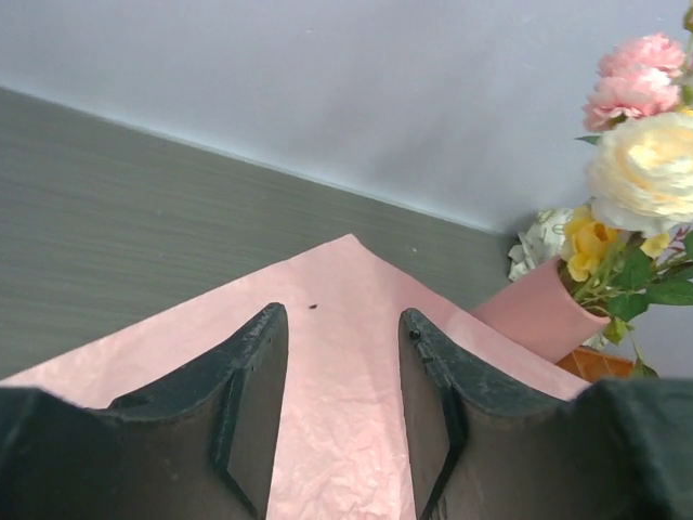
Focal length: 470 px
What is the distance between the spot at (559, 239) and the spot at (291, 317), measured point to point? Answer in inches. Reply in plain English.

They're about 22.0 inches apart.

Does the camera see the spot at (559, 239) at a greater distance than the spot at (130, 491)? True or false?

True.

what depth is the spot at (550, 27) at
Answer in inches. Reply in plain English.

27.3 inches, roughly.

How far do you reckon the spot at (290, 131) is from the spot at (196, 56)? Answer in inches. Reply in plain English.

Just about 7.2 inches.

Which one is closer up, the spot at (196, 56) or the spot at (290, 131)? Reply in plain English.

The spot at (196, 56) sits closer.

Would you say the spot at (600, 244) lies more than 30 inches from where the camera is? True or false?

False.

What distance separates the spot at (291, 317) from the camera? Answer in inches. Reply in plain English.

Close to 25.0 inches.

